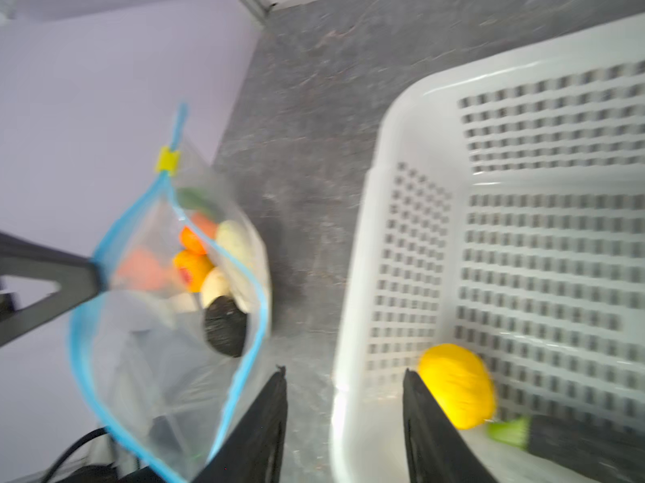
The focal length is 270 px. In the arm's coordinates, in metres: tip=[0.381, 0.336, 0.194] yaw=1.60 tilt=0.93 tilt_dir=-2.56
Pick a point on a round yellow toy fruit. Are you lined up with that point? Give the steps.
Round yellow toy fruit: pixel (453, 373)
Going straight down, the gripper lands at: (446, 349)
Offset right in the image: about 0.006 m
Offset up in the image: about -0.013 m
Image right, in the arm's axes = (cos(yaw), sin(yaw)) = (cos(1.60), sin(1.60)) = (-0.029, 1.000)
Image up, in the arm's axes = (-sin(yaw), cos(yaw)) = (-1.000, -0.029)
Move = offset right * image right + offset up * image up = 0.006 * (-0.029, 1.000) + (-0.013) * (-1.000, -0.029) = (0.013, 0.006) m
Goal = tip + move = (0.381, 0.336) + (0.013, 0.006) = (0.394, 0.342) m
Length of the move = sqrt(0.013^2 + 0.006^2) = 0.014 m
Lined up (within 0.02 m)? 0.014 < 0.02, so yes
